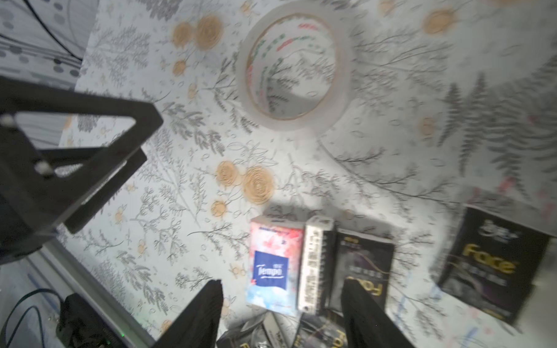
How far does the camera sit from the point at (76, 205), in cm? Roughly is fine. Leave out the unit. 10
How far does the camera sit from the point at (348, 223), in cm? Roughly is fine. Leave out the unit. 19
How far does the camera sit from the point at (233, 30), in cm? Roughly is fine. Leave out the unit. 24
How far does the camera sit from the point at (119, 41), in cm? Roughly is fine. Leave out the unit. 30
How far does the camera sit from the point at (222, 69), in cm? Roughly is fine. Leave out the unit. 24
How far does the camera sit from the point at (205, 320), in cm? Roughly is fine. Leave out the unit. 8
